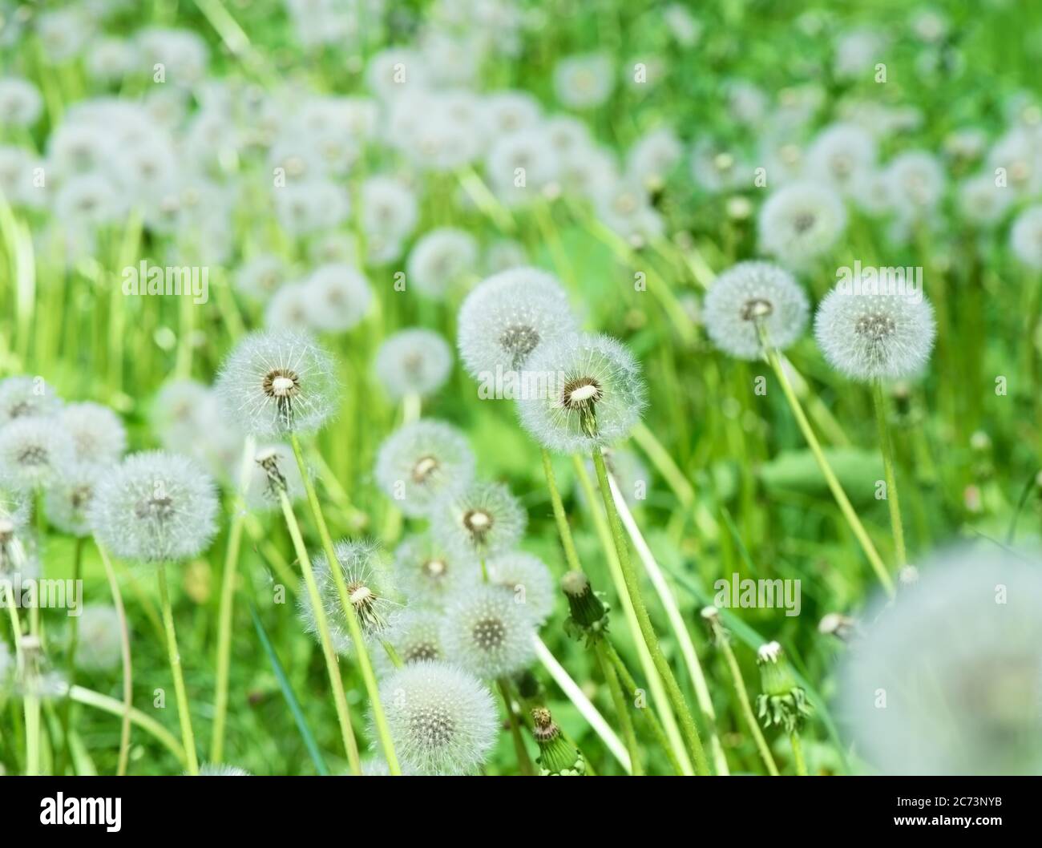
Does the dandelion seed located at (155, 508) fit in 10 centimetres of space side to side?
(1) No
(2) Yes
2
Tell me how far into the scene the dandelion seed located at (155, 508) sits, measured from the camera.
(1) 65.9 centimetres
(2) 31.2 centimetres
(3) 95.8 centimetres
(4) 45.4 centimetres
1
